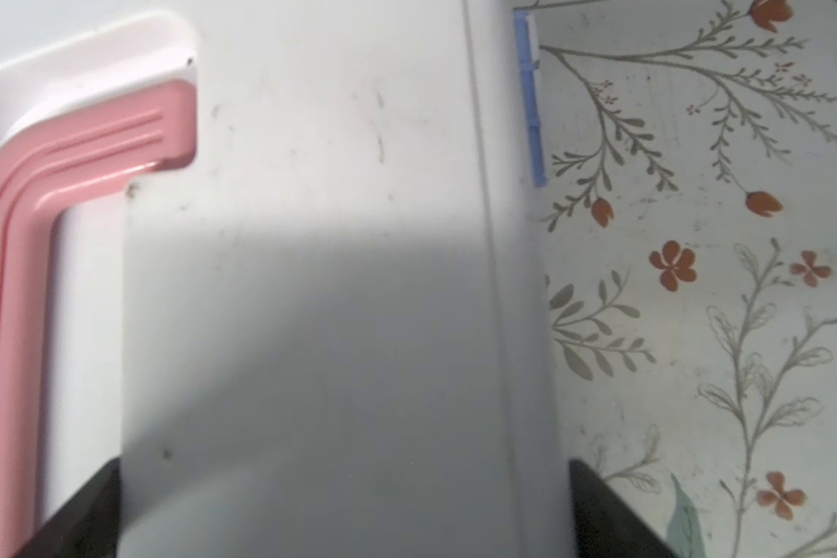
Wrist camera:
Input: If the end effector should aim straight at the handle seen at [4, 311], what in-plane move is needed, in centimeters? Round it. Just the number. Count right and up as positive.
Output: (-7, 3)
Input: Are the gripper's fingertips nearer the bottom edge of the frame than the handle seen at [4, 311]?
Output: yes
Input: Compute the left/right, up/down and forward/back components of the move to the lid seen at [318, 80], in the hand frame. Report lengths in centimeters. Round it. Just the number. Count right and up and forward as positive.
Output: (0, 7, 3)
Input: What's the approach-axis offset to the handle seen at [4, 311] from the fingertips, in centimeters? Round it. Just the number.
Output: 2
